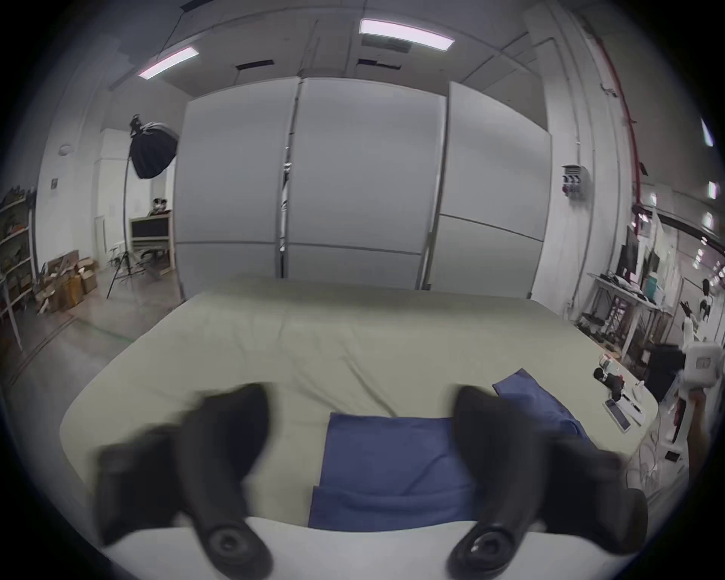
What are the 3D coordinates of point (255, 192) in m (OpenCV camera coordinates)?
(-0.718, -0.661, 1.226)

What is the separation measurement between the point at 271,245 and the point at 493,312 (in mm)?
1412

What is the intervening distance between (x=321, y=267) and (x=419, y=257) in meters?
0.700

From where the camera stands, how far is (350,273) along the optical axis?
1498 mm

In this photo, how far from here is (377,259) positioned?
147.5cm

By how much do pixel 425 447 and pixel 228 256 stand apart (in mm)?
1608

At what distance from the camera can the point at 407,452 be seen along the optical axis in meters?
0.315

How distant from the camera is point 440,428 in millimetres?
363

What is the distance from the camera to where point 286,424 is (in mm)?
344

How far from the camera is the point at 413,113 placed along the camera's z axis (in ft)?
3.650

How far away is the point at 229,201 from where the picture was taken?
122.3 cm

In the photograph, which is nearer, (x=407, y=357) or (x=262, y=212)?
(x=407, y=357)

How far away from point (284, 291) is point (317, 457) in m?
0.754

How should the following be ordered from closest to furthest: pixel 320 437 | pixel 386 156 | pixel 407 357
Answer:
pixel 320 437 < pixel 407 357 < pixel 386 156

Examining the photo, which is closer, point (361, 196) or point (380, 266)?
point (361, 196)

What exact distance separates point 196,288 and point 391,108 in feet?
6.587

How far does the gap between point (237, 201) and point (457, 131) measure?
162.8 centimetres

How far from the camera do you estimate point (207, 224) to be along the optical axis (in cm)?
125.9

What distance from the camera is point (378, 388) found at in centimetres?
46.6

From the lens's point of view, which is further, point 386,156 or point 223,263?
point 223,263

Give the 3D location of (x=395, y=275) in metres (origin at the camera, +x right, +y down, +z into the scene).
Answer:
(0.238, -0.109, 1.529)

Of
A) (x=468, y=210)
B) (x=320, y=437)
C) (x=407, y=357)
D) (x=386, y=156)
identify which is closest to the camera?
(x=320, y=437)

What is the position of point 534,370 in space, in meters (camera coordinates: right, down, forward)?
(0.571, 0.264, 0.528)
